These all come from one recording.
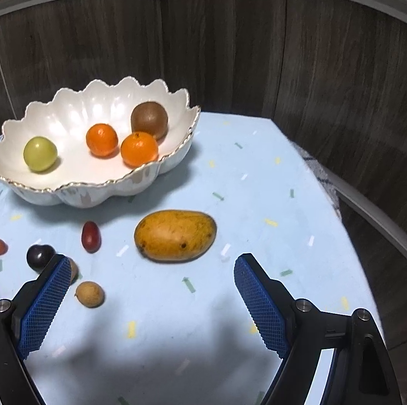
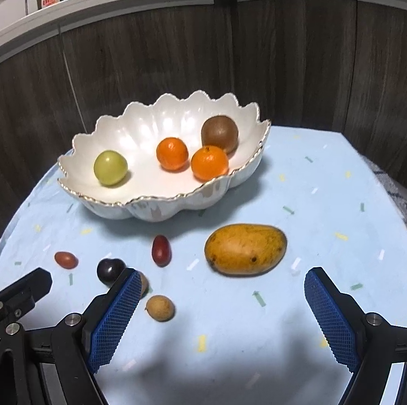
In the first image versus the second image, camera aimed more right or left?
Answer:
right
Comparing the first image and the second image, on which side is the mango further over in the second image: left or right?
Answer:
right
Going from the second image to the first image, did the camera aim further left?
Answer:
no
